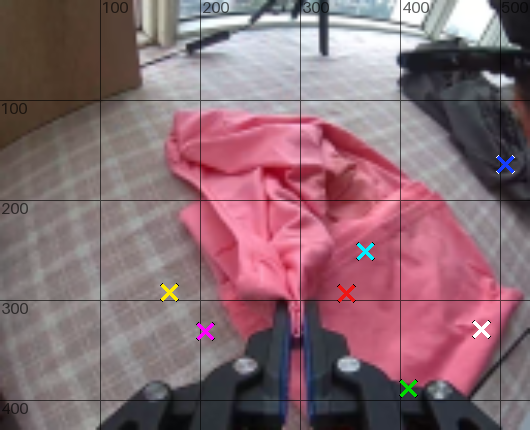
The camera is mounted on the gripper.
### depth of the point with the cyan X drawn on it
Around 0.212 m.

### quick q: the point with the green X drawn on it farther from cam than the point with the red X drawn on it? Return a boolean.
False

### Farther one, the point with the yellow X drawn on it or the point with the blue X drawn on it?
The point with the blue X drawn on it.

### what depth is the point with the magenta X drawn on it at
Around 0.177 m.

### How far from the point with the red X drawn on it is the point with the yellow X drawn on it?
Around 0.124 m.

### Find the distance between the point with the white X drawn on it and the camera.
Around 0.175 m.

